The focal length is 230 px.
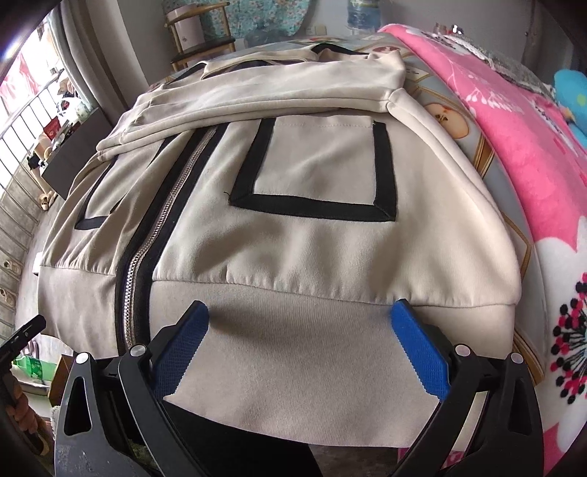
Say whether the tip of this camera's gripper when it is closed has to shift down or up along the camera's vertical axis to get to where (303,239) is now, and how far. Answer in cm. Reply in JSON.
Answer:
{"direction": "up", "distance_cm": 3.8}

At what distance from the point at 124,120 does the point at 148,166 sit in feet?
0.683

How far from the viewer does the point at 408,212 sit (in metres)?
0.139

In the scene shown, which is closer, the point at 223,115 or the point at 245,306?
the point at 245,306

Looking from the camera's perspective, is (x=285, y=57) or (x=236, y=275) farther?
(x=285, y=57)

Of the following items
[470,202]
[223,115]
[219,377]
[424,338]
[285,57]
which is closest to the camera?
[424,338]

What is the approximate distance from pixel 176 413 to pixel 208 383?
31mm

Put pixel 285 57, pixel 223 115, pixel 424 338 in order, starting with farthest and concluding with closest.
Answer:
pixel 285 57 > pixel 223 115 > pixel 424 338

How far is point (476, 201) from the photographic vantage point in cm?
12.6

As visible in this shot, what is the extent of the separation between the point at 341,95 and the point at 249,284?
20.0cm

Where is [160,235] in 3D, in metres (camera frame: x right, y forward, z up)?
(-0.095, 0.135, 0.005)

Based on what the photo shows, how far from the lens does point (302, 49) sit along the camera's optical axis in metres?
0.296

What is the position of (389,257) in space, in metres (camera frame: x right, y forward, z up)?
(0.052, 0.121, -0.009)

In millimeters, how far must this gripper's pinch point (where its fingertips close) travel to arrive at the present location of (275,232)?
45

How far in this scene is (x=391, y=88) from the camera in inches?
7.50

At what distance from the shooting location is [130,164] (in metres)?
0.191

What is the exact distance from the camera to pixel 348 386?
3.58 inches

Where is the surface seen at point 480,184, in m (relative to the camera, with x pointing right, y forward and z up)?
(0.142, 0.129, 0.045)

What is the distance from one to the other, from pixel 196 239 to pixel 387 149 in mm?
162

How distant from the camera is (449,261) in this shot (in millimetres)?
115

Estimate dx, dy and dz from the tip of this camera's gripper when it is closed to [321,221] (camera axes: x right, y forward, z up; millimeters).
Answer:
(13, 4, 49)

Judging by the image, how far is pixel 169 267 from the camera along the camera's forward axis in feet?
0.387

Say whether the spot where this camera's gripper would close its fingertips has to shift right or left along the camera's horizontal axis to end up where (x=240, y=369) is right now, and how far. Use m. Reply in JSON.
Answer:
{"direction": "left", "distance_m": 0.029}

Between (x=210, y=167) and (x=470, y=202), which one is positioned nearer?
(x=470, y=202)

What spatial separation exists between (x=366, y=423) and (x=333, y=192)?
0.457ft

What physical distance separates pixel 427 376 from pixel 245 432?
0.090 metres

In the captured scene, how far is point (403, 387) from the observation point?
8.7cm
